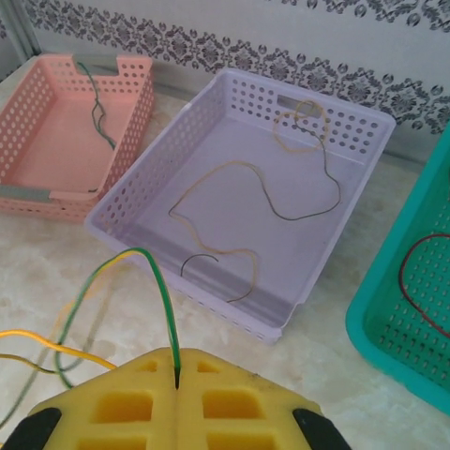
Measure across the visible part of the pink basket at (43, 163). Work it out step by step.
Real span: about 30.6 cm
Opposite edges: (15, 213), (121, 56)
Span in pixels = sqrt((121 - 15)^2 + (213 - 56)^2) = 189 px
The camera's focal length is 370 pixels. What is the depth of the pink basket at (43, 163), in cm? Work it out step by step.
Distance = focal length * real span / span in pixels = 370 * 30.6 / 189 = 59.9 cm
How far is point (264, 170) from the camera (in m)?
0.543
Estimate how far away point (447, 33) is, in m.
0.415
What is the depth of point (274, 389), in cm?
7.0
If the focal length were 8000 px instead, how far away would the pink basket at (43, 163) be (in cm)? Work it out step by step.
Distance = focal length * real span / span in pixels = 8000 * 30.6 / 189 = 1295.2 cm
